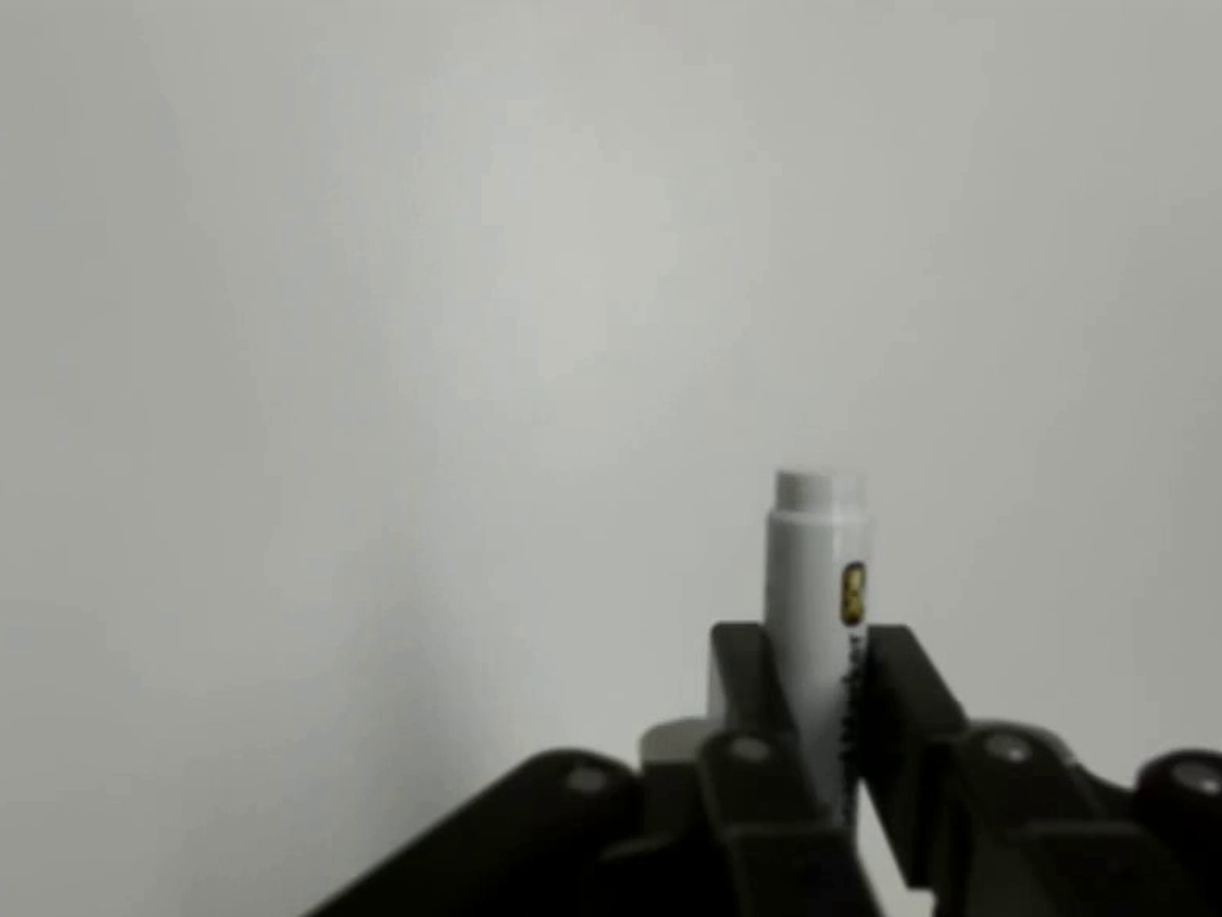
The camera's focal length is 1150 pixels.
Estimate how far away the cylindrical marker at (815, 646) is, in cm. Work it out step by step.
Real size ≈ 1.3 cm
Endpoints: (772, 645), (864, 649)
Apparent size = √((864 − 772)² + (649 − 645)²) = 92 px
Depth = focal length × real size ÷ apparent size = 1150 × 1.3 ÷ 92 = 16.2 cm
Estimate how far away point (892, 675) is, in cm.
15.1
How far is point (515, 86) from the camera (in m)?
0.373
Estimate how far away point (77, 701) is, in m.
0.281
